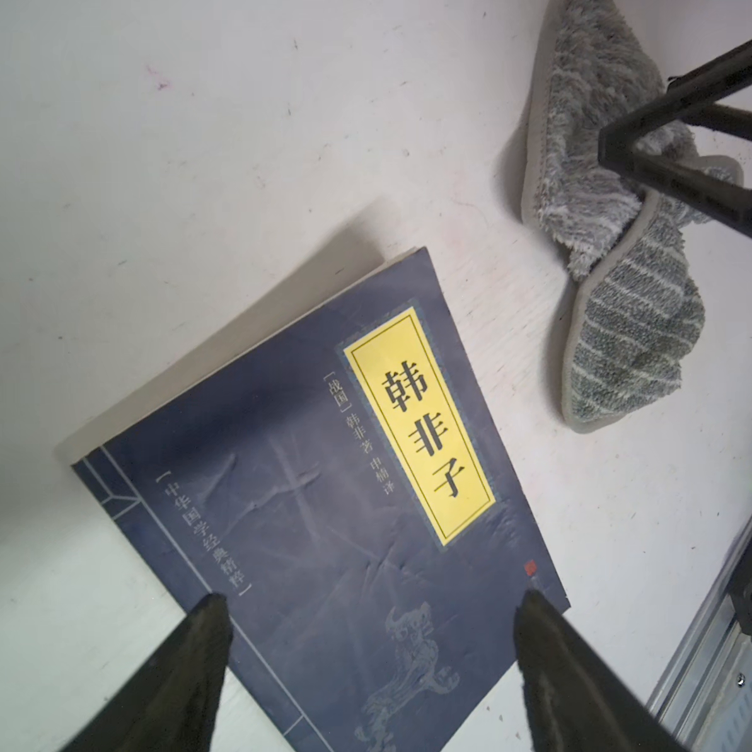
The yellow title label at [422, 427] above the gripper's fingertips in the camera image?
yes
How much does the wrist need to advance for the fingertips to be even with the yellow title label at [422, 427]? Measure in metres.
about 0.080m
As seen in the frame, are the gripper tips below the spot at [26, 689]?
no
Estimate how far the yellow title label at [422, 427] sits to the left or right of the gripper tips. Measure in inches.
right 0.7in
